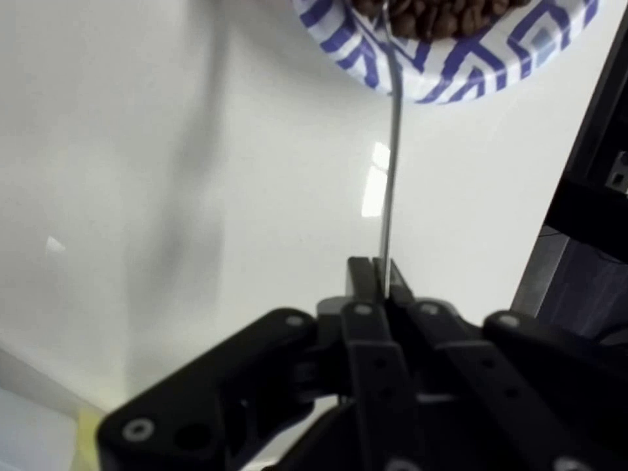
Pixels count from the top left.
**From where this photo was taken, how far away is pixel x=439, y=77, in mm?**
about 182 mm

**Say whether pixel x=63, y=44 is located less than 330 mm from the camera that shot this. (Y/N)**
Y

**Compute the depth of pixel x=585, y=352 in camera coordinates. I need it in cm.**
about 11.3 cm

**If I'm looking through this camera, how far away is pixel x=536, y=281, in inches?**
about 64.2 in

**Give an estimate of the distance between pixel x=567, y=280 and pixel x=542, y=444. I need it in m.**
about 1.791 m

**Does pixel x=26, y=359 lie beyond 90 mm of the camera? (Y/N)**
Y

